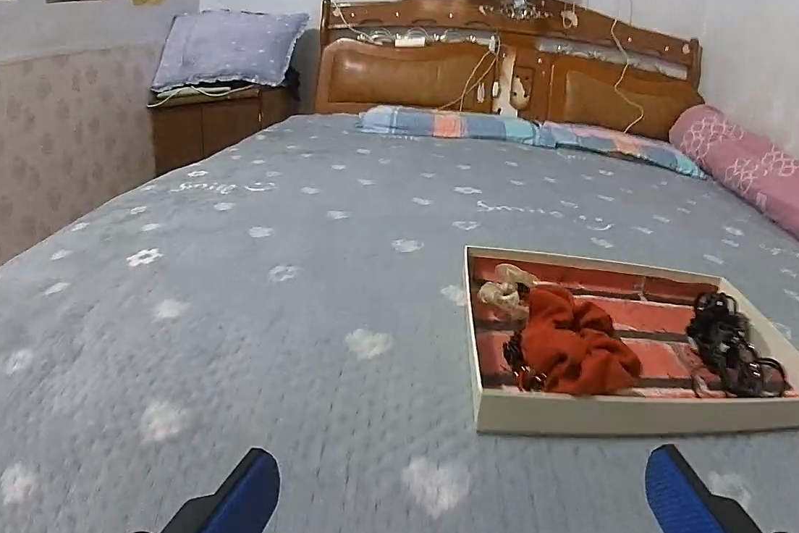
Query: Do you think the orange scrunchie at pixel (569,344) is narrow enough for the gripper fingers if they open to 100 millimetres? Yes or no?
Result: Yes
Query: To get the orange scrunchie at pixel (569,344) to the horizontal middle of the wrist-camera image, which way does it need to be moved sideways?
Result: Left
